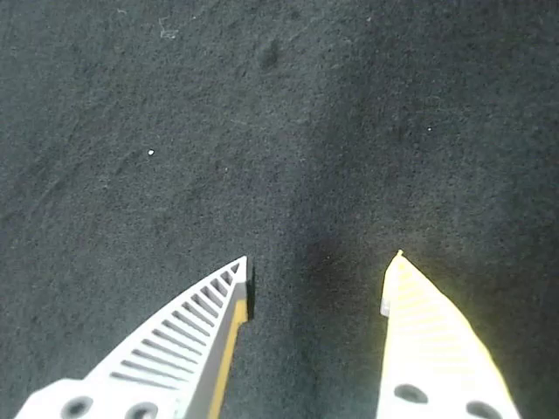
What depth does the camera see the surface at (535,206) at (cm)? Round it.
13 centimetres
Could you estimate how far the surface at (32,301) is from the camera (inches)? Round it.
7 inches
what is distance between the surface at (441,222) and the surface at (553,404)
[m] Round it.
0.06 metres
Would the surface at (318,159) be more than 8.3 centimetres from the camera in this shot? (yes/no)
yes
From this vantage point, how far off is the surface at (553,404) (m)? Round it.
0.12 metres
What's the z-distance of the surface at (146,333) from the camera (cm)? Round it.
9 centimetres
